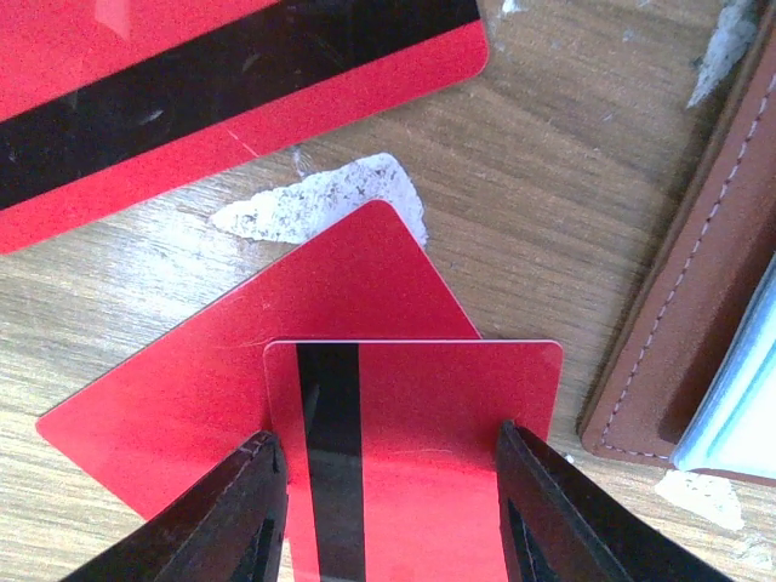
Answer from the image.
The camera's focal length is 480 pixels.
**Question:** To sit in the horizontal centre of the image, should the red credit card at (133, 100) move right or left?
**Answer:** right

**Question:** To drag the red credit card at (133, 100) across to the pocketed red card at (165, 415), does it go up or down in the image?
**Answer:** down

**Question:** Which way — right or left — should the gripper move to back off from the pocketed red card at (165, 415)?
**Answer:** right

